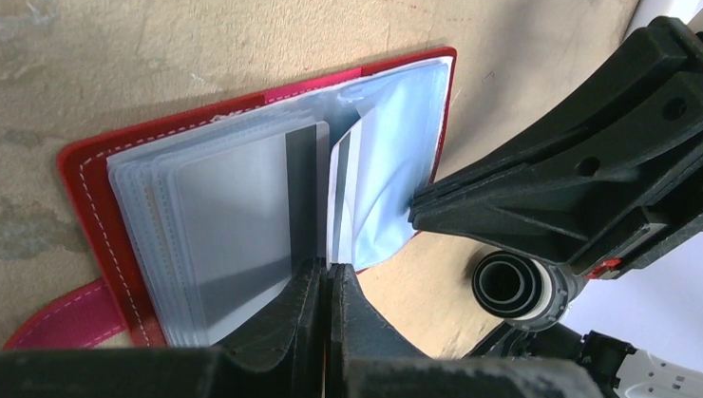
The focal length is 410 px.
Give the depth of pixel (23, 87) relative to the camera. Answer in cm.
approx. 9 centimeters
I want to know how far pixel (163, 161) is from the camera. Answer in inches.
approx. 4 inches
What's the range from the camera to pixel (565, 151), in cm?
approx. 17 centimeters
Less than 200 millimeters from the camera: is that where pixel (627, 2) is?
nope
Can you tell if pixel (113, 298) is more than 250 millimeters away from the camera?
nope
